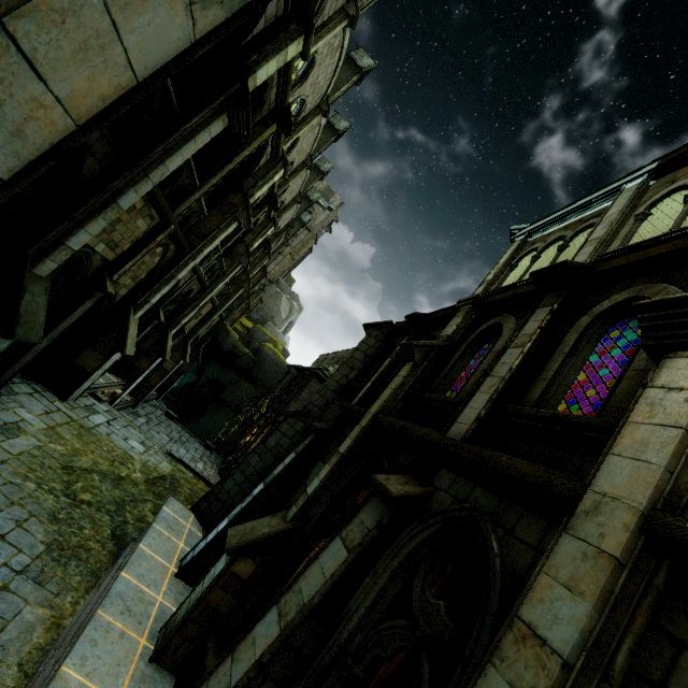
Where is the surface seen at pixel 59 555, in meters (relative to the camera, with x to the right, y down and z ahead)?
(-5.35, 3.97, 6.47)

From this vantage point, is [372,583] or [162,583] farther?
[162,583]

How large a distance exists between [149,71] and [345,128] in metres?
30.0

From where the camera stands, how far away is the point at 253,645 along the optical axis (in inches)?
157

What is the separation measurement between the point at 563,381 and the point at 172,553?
9.40 m

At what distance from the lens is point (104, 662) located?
5.09 metres

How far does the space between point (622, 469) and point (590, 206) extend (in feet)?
33.5

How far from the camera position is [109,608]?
5.89 metres

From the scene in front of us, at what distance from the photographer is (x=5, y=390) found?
976cm

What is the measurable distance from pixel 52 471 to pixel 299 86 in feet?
64.3

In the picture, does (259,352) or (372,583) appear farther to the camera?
(259,352)

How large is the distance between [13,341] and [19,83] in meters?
7.26

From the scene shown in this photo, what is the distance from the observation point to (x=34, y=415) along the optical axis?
9.77 meters

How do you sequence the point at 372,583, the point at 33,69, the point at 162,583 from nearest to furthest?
the point at 33,69 < the point at 372,583 < the point at 162,583

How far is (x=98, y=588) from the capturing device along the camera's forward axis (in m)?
6.42

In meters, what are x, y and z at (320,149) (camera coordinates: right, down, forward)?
(-1.88, -15.80, 28.02)

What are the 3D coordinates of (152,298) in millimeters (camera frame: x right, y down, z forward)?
(-7112, -1693, 12750)

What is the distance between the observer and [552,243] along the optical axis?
1044 centimetres

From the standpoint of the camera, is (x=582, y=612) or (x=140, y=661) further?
(x=140, y=661)

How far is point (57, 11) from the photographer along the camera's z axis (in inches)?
71.9

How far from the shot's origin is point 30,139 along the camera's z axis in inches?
87.0

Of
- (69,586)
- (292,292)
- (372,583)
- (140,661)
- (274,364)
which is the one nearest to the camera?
(372,583)

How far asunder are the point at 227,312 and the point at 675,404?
30.8 m
